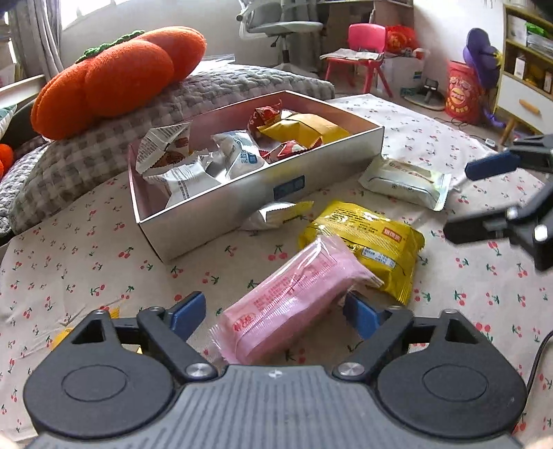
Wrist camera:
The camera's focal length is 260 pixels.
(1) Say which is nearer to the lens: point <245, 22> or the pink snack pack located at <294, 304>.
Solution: pink snack pack located at <294, 304>
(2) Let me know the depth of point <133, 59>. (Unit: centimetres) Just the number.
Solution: 26.3
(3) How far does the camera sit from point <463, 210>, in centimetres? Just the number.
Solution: 20.5
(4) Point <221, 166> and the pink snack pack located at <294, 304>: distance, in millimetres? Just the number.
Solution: 208
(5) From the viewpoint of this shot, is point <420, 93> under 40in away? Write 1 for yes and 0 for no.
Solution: 0
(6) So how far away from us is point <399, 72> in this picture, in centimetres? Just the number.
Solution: 126.2
